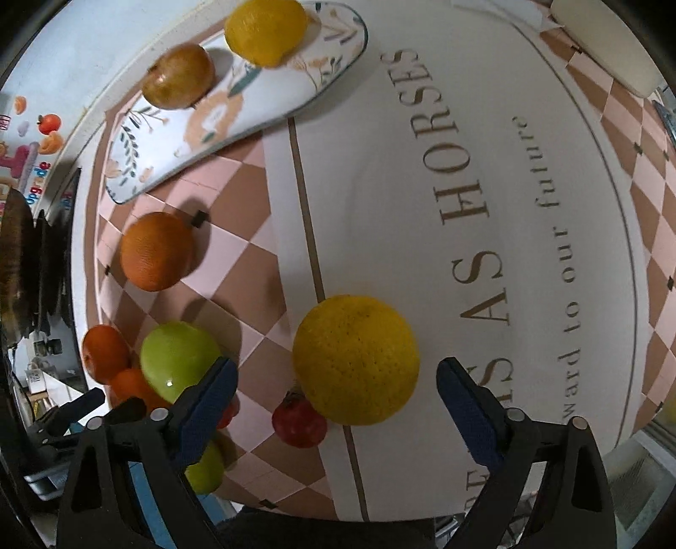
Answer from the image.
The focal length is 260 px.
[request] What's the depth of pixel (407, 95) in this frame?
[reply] 13.1 centimeters
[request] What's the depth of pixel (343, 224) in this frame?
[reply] 14.3 centimeters
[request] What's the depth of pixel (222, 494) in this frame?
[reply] 17.7 centimeters
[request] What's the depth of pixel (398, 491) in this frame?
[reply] 13.6 centimeters
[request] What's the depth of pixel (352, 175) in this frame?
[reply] 14.1 centimeters
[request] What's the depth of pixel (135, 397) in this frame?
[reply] 13.7 centimeters
